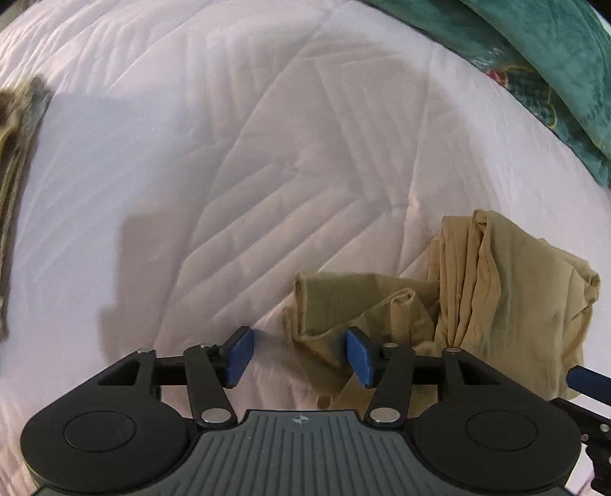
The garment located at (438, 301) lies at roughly 166 mm from the camera.
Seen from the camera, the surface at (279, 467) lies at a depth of 44 mm.
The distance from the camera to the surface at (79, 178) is 144 mm.
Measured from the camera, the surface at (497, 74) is 300 mm away.
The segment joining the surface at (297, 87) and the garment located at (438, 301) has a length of 187 mm.
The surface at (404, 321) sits 153 mm from the camera.
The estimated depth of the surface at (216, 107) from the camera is 178 mm.
